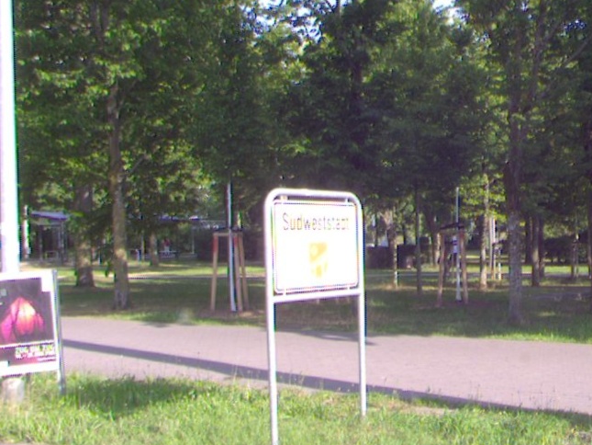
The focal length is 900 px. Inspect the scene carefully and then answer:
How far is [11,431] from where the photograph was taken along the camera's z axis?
770 centimetres

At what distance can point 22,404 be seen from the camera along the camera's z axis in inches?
343

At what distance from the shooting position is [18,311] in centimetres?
924

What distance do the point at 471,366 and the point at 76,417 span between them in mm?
3789

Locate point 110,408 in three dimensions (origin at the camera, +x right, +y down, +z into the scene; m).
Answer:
(-1.55, 1.55, 8.15)

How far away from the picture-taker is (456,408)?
23.6 ft

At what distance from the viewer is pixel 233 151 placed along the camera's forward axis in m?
16.9

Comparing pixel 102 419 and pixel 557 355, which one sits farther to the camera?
pixel 557 355

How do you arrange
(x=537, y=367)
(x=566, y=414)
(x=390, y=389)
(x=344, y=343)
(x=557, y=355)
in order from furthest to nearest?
(x=344, y=343) > (x=557, y=355) > (x=537, y=367) > (x=390, y=389) > (x=566, y=414)

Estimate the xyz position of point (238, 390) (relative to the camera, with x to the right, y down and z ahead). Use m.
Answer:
(-0.51, 1.51, 8.63)

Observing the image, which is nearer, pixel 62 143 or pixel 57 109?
pixel 62 143

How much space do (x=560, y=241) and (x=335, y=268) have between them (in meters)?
41.5

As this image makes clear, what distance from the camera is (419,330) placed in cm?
1263

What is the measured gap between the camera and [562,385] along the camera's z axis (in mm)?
7930

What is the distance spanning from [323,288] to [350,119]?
7906 millimetres

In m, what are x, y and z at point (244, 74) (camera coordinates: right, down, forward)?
(-0.86, -2.56, 16.95)

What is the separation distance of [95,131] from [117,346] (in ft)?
27.3

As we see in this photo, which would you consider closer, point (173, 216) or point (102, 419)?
point (102, 419)

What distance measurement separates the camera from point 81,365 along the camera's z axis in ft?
34.6

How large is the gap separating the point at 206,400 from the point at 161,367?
2.39m

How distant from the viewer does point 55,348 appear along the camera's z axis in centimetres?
884

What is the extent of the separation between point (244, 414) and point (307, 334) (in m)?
5.32

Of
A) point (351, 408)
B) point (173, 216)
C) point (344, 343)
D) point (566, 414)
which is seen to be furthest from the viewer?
point (173, 216)
